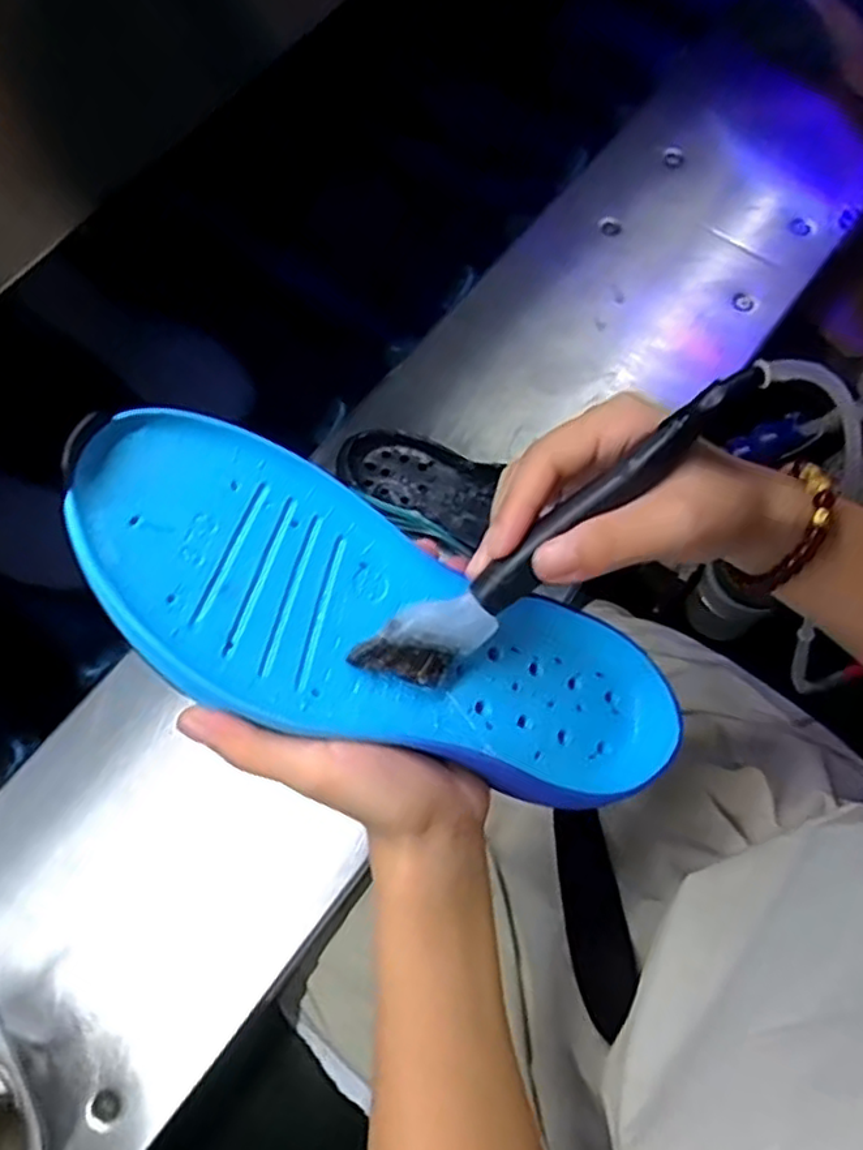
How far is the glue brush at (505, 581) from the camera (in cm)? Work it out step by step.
Opposite edges: (383, 674), (766, 379)
Real size across the view ≈ 17.8 cm
Apparent size = sqrt((766 - 383)^2 + (674 - 379)^2) = 483 px
Focal length ≈ 770 px
Distance from the camera = focal length * real size / apparent size = 770 * 17.8 / 483 = 28.4 cm
